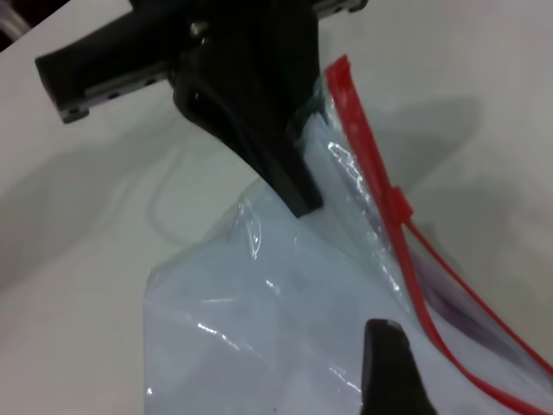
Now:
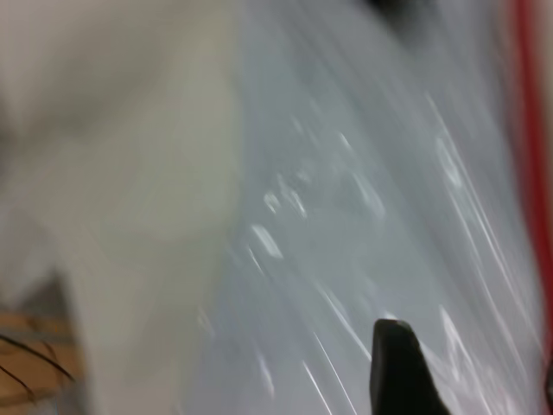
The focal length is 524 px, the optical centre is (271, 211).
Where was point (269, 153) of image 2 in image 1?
[220, 305]
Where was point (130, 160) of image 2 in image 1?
[34, 314]
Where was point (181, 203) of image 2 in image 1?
[96, 375]
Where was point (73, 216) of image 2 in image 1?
out of view
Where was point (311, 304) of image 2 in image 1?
out of view
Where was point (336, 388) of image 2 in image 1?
out of view
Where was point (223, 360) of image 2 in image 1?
out of view
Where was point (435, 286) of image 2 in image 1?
out of view
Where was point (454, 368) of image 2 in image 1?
out of view
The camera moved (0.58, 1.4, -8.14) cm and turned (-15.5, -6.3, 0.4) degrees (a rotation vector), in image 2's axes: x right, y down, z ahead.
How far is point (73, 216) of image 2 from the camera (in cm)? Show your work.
Match in image 1: out of view, so can't triangulate
Depth by eye ≈ 44.4 cm
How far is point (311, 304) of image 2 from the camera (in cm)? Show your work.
Match in image 1: out of view, so can't triangulate
Depth by eye ≈ 32.0 cm
